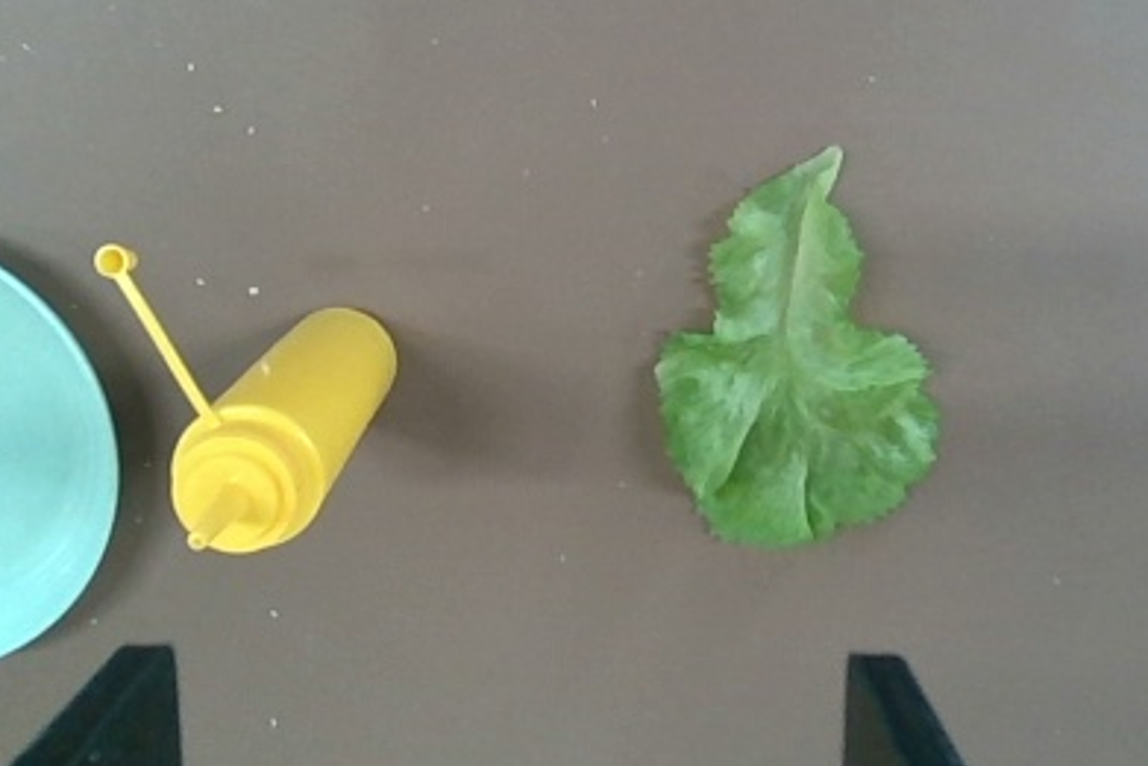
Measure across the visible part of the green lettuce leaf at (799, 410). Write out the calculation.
Actual size ≈ 13.8 cm
Opposite edges: (728, 234), (845, 523)
Size in the image = √((845 - 728)² + (523 - 234)²) = 312 px
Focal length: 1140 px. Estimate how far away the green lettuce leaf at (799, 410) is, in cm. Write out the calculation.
Depth = focal length × actual size / size in the image = 1140 × 13.8 / 312 = 50.4 cm
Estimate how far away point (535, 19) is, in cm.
46.1
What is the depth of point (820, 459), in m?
0.49
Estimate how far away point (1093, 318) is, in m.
0.48
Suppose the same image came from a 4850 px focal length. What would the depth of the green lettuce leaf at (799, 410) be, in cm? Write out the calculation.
Depth = focal length × actual size / size in the image = 4850 × 13.8 / 312 = 214.5 cm
